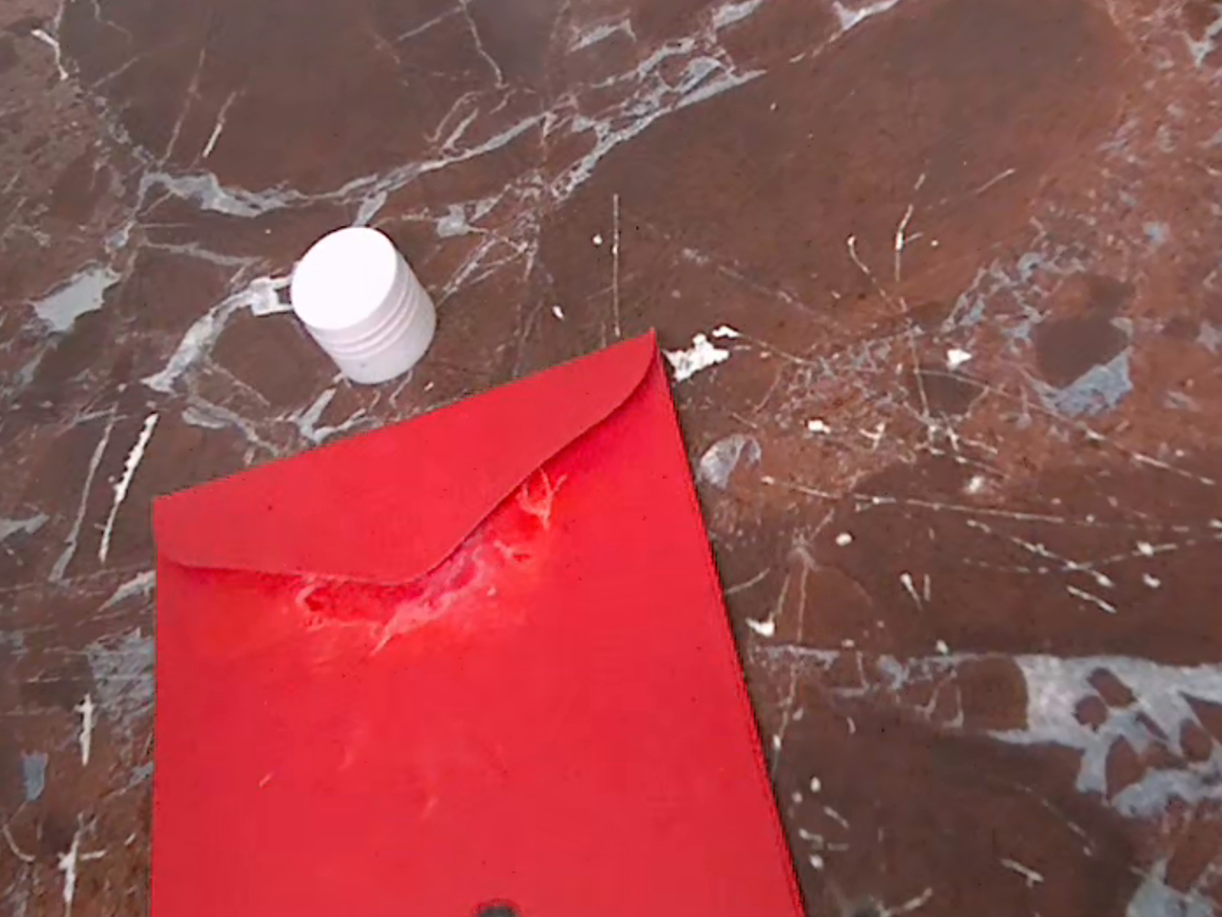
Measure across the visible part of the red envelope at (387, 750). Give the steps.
Real size ≈ 10.9 cm
Endpoints: (154, 823), (733, 643)
Size in the image = √((733 - 154)² + (823 - 643)²) = 606 px
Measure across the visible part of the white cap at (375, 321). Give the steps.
Real size ≈ 3.1 cm
Endpoints: (317, 244), (409, 366)
Size in the image = √((409 - 317)² + (366 - 244)²) = 153 px
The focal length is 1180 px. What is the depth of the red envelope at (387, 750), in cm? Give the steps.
Depth = focal length · real size / size in the image = 1180 · 10.9 / 606 = 21.2 cm
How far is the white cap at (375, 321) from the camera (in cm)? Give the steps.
Depth = focal length · real size / size in the image = 1180 · 3.1 / 153 = 23.9 cm
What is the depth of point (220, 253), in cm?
28.7
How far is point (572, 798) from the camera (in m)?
0.20
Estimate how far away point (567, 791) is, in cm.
20.1
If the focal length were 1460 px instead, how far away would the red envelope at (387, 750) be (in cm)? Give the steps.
Depth = focal length · real size / size in the image = 1460 · 10.9 / 606 = 26.3 cm
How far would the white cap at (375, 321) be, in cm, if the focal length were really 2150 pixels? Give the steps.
Depth = focal length · real size / size in the image = 2150 · 3.1 / 153 = 43.6 cm
